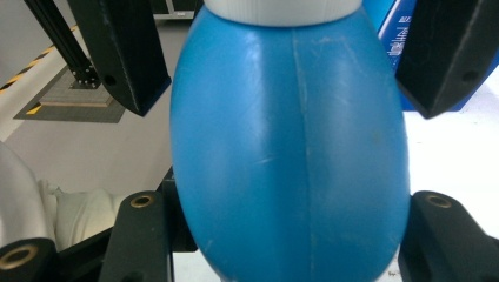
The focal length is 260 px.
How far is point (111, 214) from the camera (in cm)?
38.4
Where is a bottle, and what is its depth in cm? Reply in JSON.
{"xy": [288, 129], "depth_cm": 5.2}
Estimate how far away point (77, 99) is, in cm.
145.2
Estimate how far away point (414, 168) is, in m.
0.287
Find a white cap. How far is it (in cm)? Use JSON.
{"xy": [268, 13], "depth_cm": 5.0}
